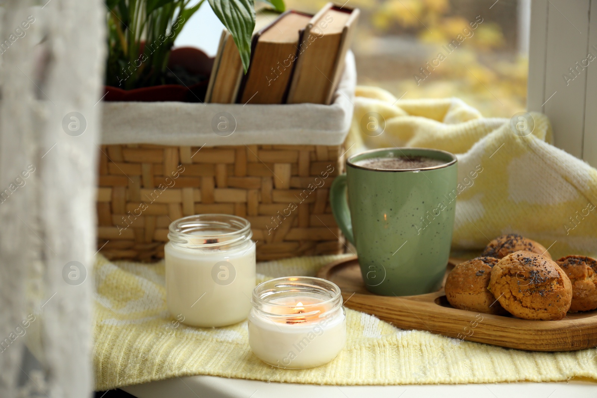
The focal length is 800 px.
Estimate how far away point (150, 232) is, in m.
0.716
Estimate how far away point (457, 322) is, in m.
0.598
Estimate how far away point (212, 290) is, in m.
0.611
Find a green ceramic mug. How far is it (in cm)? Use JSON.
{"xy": [399, 219], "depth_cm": 62.9}
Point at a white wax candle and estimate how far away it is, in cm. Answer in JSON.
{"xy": [298, 334], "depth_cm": 55.8}
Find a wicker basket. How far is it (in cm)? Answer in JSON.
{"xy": [217, 189], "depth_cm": 70.5}
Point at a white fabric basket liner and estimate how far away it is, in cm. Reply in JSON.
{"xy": [244, 117], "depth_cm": 67.7}
